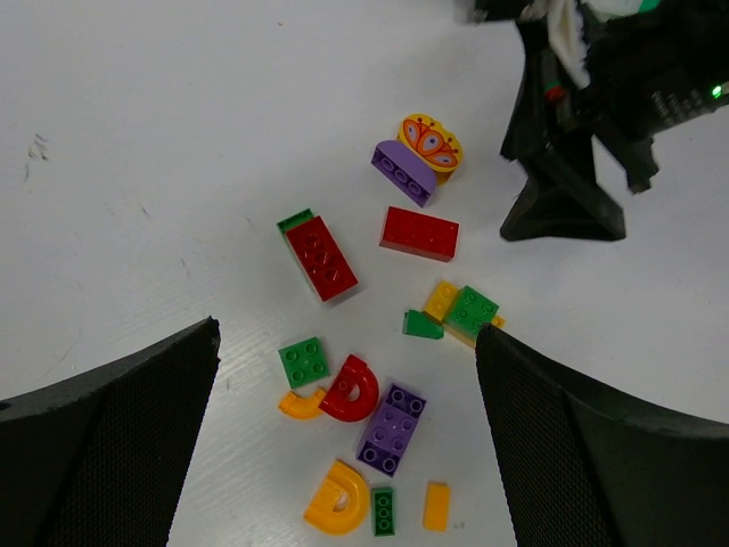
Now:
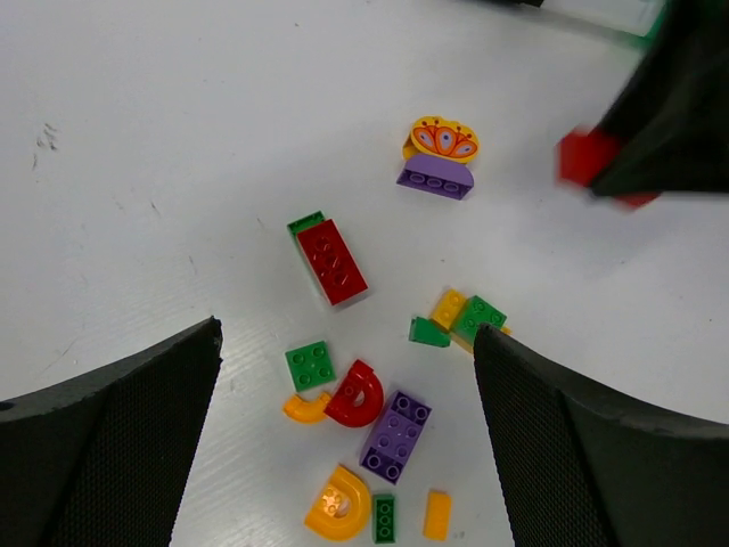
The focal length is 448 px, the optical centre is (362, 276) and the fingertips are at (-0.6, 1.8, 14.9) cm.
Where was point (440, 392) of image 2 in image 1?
[435, 384]
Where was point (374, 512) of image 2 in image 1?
[372, 505]
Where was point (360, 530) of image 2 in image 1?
[359, 523]
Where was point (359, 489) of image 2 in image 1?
[357, 483]
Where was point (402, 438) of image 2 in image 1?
[398, 430]
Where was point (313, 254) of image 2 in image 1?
[304, 252]
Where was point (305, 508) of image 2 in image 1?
[304, 504]
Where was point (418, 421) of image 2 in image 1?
[413, 413]
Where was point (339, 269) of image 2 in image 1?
[329, 266]
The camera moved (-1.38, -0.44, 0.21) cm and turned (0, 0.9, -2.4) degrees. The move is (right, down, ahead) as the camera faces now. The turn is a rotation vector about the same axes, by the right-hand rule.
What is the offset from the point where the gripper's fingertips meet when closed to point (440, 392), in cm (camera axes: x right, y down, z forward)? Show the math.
Match in image 1: (435, 384)
Lens distortion: small
With the camera's turn undone = (435, 384) rotated by (0, -0.9, 2.4) degrees = (423, 387)
Disparity in x = 423 − 440 = -17 px
Pixels from centre = 423 − 362 = 61 px
Depth = (focal length × move right − pixels from centre × move ahead) / disparity = (448 × (-1.38) − 61 × 0.21) / (-17) = (-618.24 − 12.81) / (-17) = -631.05 / (-17) = 37.1 cm
Right of the camera = (x − centre x) × depth / focal length = (440 − 362) × 37.1 / 448 = 6.5 cm
Down from the camera = (y − centre y) × depth / focal length = (392 − 276) × 37.1 / 448 = 9.6 cm
Offset = (right, down, depth) − fingertips = (6.5, 9.6, 37.1) − (-0.6, 1.8, 14.9) = (7.1, 7.8, 22.2) cm
If I closed now, would that point be between the fingertips? no
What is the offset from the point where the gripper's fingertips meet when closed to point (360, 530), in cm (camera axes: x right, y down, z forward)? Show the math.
Match in image 1: (359, 523)
Lens distortion: small
With the camera's turn undone = (359, 523) rotated by (0, -0.9, 2.4) degrees = (342, 523)
Disparity in x = 342 − 360 = -18 px
Pixels from centre = 342 − 362 = -20 px
Depth = (focal length × move right − pixels from centre × move ahead) / disparity = (448 × (-1.38) − (-20) × 0.21) / (-18) = (-618.24 − (-4.2)) / (-18) = -614.04 / (-18) = 34.1 cm
Right of the camera ≈ -0.2 cm
Down from the camera ≈ 19.6 cm
Offset = (right, down, depth) − fingertips = (-0.2, 19.6, 34.1) − (-0.6, 1.8, 14.9) = (0.4, 17.8, 19.2) cm
If I closed now, would that point be between the fingertips? no
